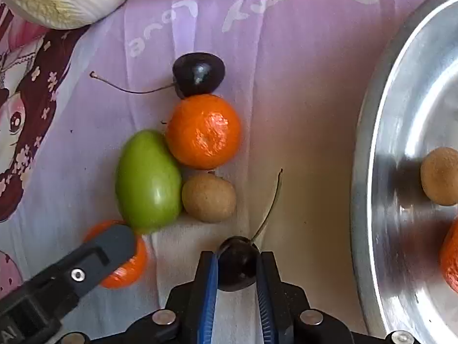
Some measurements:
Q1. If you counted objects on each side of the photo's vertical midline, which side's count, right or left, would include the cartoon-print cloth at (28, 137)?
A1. left

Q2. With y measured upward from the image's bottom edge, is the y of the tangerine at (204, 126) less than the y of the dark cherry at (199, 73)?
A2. yes

